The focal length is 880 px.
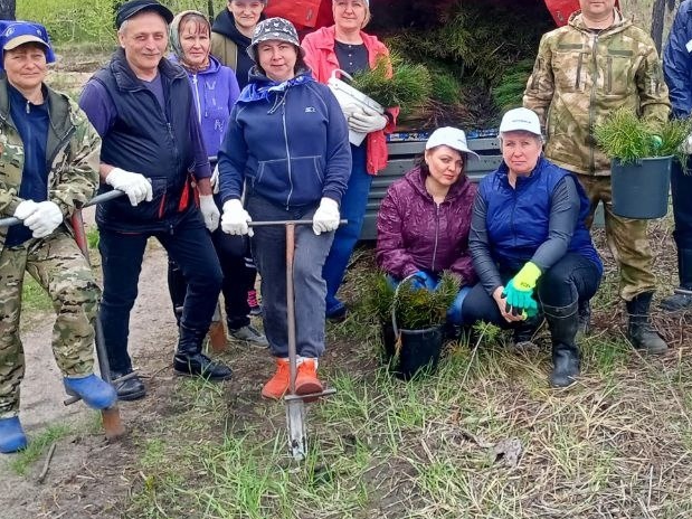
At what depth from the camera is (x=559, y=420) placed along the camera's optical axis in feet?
13.5

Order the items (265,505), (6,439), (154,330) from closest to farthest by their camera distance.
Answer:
1. (265,505)
2. (6,439)
3. (154,330)

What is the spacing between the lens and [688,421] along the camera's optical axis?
398 cm

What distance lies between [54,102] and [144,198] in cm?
60

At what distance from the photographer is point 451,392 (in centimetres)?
445

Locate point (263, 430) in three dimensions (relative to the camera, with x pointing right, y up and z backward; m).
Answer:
(-0.39, -0.83, -4.43)

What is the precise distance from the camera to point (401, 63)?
573 cm

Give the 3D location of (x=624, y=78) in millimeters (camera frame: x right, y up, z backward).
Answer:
(1496, 969, -4550)

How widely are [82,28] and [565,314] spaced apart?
68.2 ft

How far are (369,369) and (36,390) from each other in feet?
6.21

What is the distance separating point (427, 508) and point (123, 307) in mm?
2059

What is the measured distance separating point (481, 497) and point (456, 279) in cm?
135

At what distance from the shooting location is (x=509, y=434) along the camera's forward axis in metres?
4.03

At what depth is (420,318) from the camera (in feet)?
14.7

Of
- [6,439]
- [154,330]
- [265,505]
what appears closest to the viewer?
[265,505]

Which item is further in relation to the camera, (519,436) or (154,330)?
(154,330)

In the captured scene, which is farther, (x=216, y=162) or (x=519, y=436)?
(x=216, y=162)

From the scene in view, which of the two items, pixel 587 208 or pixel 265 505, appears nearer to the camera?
pixel 265 505

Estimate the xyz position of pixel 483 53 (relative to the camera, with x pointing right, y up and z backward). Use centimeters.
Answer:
(99, 149, -617)

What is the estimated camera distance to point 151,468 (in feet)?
13.5

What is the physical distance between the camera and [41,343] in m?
6.00

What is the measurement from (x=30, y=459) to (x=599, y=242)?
4.02 metres

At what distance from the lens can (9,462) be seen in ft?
14.4
